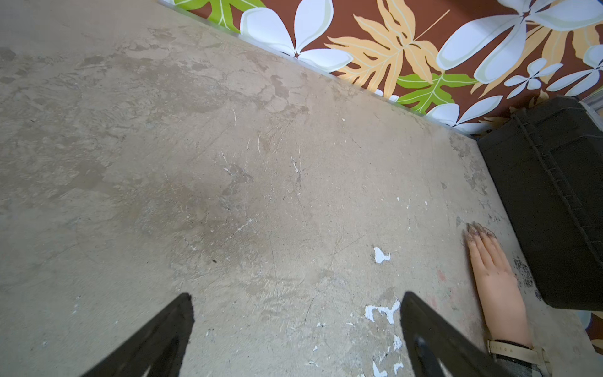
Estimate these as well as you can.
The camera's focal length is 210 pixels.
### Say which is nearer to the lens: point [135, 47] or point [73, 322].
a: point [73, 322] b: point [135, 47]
a

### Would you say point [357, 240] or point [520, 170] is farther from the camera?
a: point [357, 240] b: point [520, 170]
b

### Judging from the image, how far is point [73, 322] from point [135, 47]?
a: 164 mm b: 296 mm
b

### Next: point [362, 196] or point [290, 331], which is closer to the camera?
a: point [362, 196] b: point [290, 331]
b

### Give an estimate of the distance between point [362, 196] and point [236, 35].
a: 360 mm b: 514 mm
a

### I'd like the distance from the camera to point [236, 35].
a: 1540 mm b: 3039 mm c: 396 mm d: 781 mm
c

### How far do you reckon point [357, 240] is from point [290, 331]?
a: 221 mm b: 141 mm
b

